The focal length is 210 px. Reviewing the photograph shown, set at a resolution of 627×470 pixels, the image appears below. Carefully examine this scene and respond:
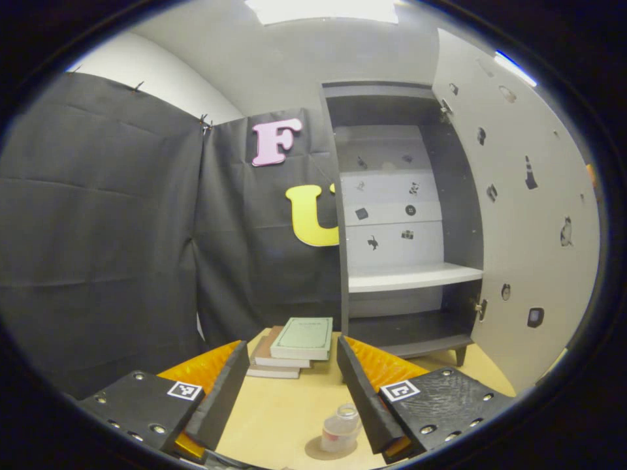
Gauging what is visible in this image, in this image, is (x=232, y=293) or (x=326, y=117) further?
(x=232, y=293)

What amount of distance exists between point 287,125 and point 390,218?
86.5 centimetres

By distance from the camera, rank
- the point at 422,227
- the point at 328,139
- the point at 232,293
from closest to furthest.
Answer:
the point at 328,139 → the point at 422,227 → the point at 232,293

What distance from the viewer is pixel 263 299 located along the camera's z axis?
3.155 ft

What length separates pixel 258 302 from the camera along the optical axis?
965mm

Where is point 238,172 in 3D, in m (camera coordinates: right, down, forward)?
(-0.405, -0.393, 1.049)

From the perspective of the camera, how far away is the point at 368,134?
75.2cm

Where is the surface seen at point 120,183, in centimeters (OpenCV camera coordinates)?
(-80.1, -25.8, 56.8)

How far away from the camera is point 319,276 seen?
36.47 inches

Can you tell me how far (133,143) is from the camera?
0.61 m

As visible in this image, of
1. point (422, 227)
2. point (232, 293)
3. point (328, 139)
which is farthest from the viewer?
point (232, 293)

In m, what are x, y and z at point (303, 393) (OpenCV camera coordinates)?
(-0.012, 0.502, 0.420)

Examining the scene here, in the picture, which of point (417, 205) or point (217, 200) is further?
point (217, 200)

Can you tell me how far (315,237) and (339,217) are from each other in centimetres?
49.5

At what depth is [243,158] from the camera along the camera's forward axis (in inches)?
41.81

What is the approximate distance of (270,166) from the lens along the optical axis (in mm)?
1038

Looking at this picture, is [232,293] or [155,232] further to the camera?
[232,293]

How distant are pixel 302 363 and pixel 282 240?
0.62 m

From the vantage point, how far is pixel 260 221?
3.250ft

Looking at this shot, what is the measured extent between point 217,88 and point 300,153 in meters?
2.07

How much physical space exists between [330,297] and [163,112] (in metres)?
1.49

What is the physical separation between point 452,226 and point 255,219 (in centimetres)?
85.9

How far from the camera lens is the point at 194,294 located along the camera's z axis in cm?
93.4
